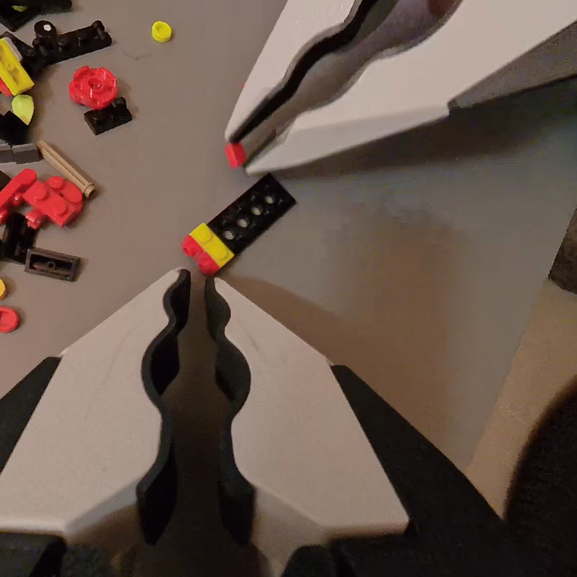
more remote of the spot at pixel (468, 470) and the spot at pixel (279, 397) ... spot at pixel (468, 470)
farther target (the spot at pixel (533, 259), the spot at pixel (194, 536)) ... spot at pixel (533, 259)
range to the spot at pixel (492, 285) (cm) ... 21.6
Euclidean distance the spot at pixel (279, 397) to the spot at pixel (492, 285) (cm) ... 15.8
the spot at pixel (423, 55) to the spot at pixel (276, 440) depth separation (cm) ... 6.3
